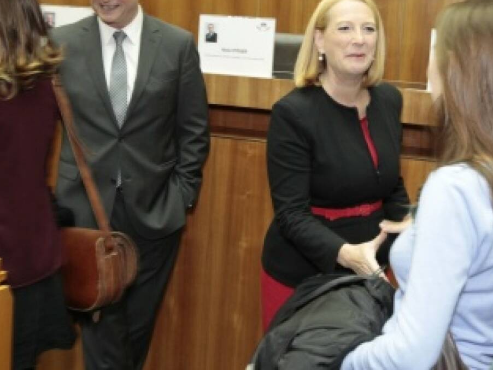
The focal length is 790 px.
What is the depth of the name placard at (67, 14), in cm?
318.6
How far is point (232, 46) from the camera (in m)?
2.908
